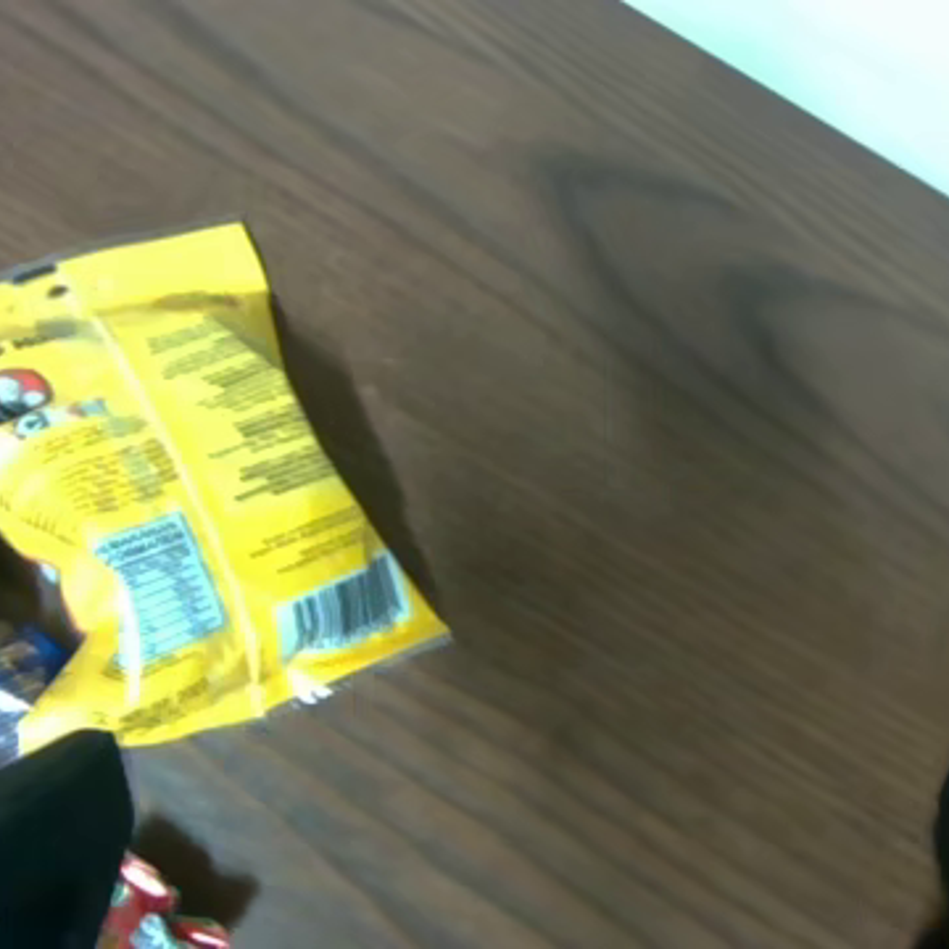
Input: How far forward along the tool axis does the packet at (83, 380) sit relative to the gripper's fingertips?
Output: Roughly 143 millimetres.
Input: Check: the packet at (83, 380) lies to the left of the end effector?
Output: Yes.
